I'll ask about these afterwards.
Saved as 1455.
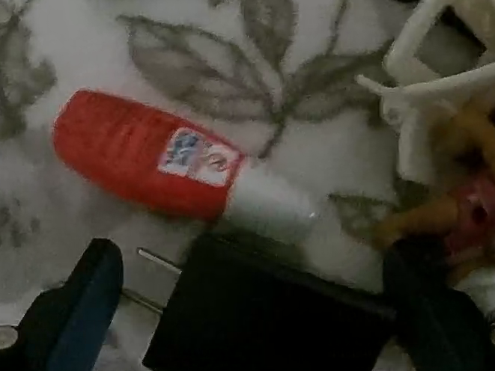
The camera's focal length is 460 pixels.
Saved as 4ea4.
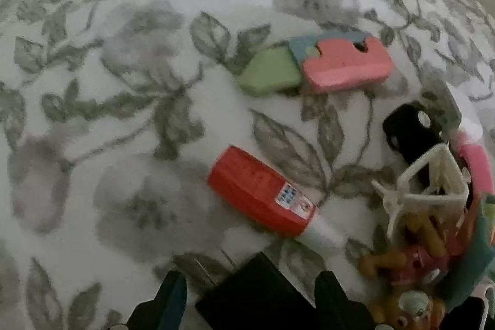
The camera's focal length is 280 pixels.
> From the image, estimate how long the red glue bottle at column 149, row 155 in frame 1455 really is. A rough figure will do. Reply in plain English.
The overall length of the red glue bottle at column 149, row 155 in frame 1455 works out to 8 centimetres.
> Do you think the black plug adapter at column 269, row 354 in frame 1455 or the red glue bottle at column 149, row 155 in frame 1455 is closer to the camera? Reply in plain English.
Measured from the camera, the closer of the black plug adapter at column 269, row 354 in frame 1455 and the red glue bottle at column 149, row 155 in frame 1455 is the black plug adapter.
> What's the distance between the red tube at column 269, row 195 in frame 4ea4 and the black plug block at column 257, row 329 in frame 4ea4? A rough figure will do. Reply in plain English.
The red tube at column 269, row 195 in frame 4ea4 and the black plug block at column 257, row 329 in frame 4ea4 are 6 centimetres apart.
